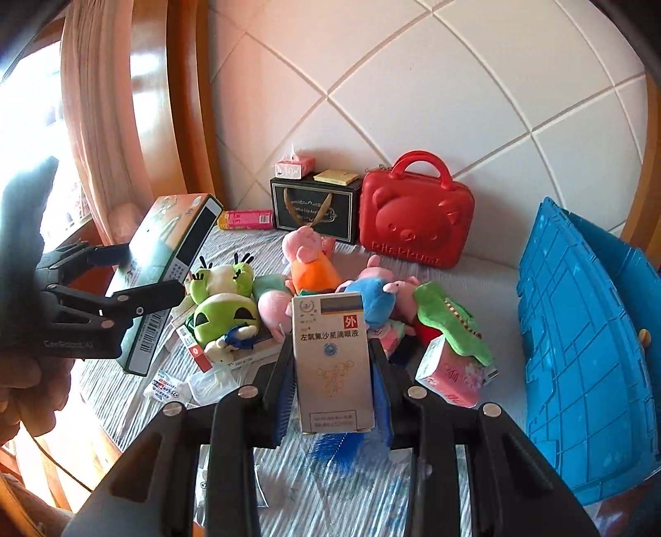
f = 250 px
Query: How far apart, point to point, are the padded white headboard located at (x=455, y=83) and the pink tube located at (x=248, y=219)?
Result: 77.4 cm
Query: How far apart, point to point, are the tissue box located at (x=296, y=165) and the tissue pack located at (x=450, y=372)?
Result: 64.5 cm
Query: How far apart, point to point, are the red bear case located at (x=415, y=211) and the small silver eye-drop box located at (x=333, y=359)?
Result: 55.8 cm
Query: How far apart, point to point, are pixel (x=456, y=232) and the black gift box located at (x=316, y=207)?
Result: 40.1 cm
